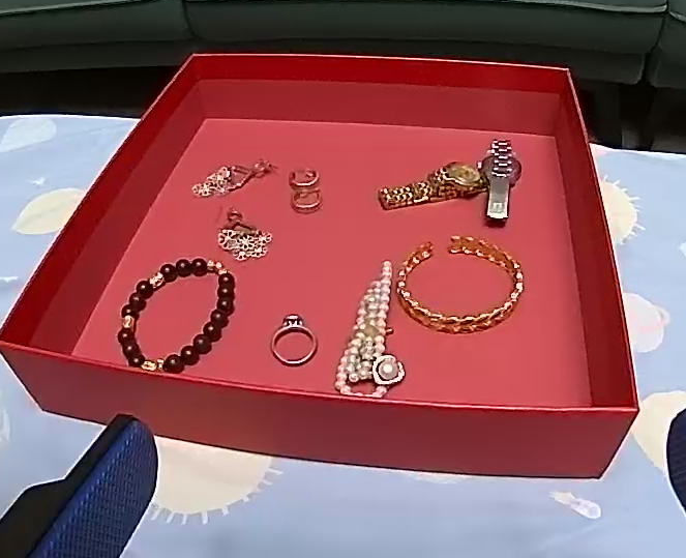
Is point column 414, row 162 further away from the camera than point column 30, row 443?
Yes
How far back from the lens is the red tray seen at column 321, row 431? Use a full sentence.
The estimated depth of the red tray seen at column 321, row 431 from the camera is 22.1 centimeters.
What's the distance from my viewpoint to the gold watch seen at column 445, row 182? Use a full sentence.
From where the picture was taken, the gold watch seen at column 445, row 182 is about 34.2 centimeters away.
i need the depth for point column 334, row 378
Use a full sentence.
From where the picture was taken, point column 334, row 378 is about 26.8 centimeters away.
